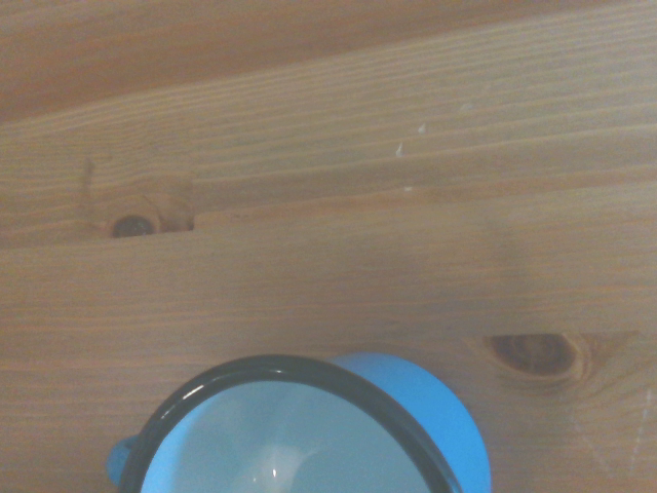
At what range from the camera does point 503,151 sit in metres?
0.207

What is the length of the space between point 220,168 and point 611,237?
139 mm

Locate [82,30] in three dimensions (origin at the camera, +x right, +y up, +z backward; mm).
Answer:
(-100, 92, -258)

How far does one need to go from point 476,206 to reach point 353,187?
0.043m

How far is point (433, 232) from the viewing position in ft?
0.698

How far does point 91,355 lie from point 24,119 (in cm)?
10.4

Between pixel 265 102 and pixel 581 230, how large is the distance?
0.394ft

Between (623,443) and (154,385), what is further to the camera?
(154,385)

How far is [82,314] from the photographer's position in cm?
25.1

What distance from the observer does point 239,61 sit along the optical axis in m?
0.237

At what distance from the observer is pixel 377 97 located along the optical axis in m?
0.221

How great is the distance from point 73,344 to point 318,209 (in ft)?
0.379

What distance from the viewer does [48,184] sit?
0.259 meters

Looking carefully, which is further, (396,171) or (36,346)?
(36,346)

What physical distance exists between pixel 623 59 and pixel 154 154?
0.170 m

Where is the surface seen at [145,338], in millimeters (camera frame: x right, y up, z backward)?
(-70, -33, -243)

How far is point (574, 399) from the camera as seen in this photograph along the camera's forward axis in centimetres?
19.8

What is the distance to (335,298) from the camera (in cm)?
22.2

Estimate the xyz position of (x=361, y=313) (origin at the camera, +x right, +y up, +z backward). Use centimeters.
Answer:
(1.3, -2.1, -21.8)

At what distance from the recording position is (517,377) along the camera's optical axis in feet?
0.665

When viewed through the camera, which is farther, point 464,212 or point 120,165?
point 120,165
